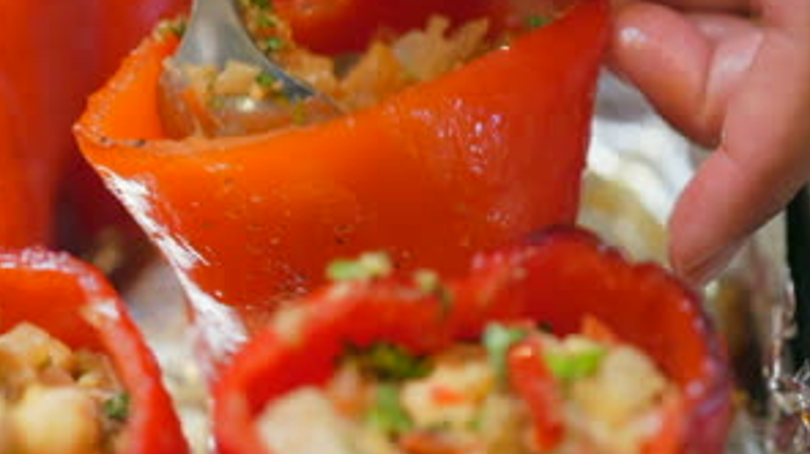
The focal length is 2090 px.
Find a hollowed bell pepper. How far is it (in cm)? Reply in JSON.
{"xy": [362, 159], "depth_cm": 31.4}
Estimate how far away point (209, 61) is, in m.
0.332
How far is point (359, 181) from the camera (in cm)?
31.6
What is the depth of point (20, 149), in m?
0.405
